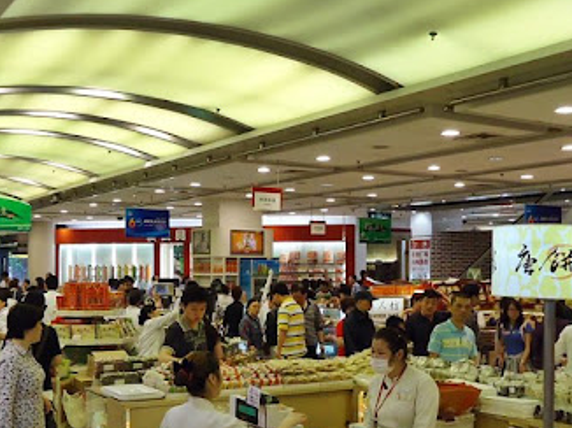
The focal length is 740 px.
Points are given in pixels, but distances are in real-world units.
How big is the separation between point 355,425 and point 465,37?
13.8 feet

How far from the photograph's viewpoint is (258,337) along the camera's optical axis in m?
9.74

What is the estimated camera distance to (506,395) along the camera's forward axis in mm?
5234

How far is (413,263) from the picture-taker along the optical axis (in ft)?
80.9

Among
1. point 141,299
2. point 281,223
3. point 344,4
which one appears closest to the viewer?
point 344,4

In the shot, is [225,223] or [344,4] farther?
[225,223]

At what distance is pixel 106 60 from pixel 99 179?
8604mm

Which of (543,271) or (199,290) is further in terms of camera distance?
(199,290)

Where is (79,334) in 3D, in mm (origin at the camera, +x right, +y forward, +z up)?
(-2627, 9237, -1531)

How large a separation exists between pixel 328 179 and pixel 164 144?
3.73 m

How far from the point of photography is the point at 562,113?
8873 mm

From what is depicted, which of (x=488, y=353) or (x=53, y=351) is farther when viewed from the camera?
(x=488, y=353)

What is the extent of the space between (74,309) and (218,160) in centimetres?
383

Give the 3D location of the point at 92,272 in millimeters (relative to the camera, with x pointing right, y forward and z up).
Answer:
(-6796, 25538, -2063)

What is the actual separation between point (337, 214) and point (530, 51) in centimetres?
1820

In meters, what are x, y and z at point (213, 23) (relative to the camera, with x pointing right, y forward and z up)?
(-0.77, 7.86, 1.99)

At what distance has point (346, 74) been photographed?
8716mm

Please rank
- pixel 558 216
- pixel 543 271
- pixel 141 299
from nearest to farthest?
pixel 543 271, pixel 141 299, pixel 558 216

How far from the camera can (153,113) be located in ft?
38.2

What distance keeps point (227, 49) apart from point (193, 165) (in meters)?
5.35

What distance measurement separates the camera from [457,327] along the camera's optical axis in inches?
277

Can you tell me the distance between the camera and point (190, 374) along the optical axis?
10.5 ft

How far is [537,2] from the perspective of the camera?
662 centimetres
